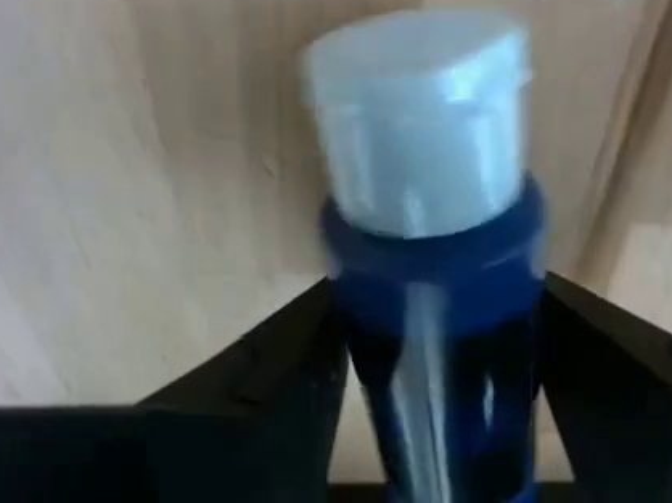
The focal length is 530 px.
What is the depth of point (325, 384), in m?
0.08
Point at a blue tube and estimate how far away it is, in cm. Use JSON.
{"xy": [433, 294], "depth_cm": 7.3}
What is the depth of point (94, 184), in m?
0.09
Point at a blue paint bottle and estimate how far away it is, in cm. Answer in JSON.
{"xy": [415, 71], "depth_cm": 6.5}
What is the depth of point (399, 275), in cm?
7.3
